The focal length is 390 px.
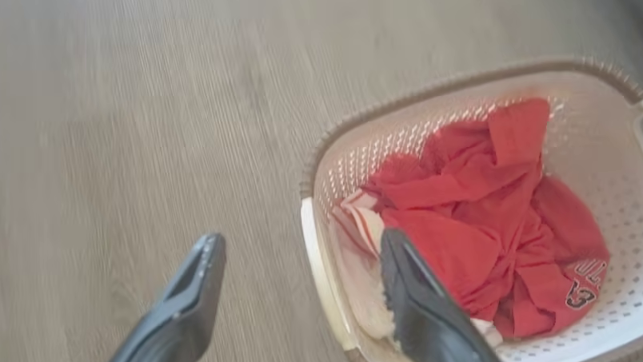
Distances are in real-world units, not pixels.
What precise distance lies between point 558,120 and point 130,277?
493mm

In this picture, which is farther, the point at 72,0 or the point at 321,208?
the point at 72,0

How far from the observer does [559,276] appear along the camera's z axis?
37.5cm

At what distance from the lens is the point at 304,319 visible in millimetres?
432

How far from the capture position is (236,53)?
0.539m

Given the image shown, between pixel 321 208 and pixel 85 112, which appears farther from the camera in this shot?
pixel 85 112

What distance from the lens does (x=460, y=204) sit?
38.9 centimetres

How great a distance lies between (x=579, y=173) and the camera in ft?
1.296

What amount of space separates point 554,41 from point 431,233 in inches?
13.38

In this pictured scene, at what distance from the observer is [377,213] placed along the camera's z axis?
37.7cm

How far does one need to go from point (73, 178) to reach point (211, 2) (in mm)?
310

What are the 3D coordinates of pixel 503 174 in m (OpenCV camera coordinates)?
(0.174, -0.006, 0.378)

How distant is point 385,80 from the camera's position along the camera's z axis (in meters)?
0.513

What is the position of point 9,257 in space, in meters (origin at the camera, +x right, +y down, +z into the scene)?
(-0.392, 0.096, 0.473)

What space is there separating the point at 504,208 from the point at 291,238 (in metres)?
0.230

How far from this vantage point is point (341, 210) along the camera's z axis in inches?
14.60

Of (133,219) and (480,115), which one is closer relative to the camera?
(480,115)

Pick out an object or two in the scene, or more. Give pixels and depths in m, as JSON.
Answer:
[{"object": "clothes", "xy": [493, 220], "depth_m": 0.382}]
